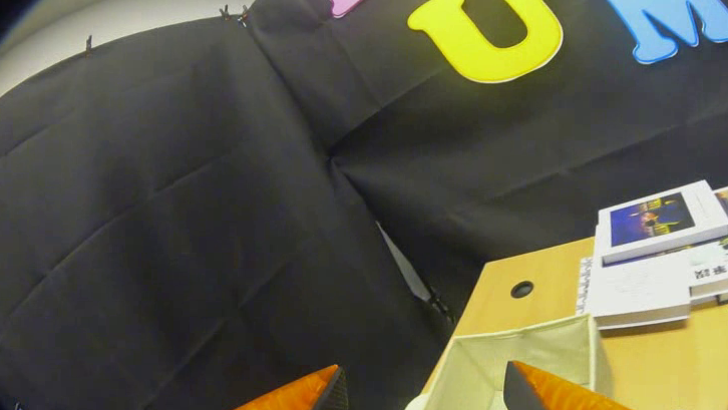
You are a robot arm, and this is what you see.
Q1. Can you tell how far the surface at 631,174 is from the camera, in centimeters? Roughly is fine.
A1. 57 cm

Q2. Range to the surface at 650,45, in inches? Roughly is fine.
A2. 16 in

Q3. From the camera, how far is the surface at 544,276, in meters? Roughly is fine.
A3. 0.62 m

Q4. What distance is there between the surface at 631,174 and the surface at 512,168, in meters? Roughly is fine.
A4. 0.30 m

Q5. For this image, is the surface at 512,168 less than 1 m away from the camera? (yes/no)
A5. yes

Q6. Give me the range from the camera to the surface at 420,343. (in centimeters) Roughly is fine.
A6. 101 cm

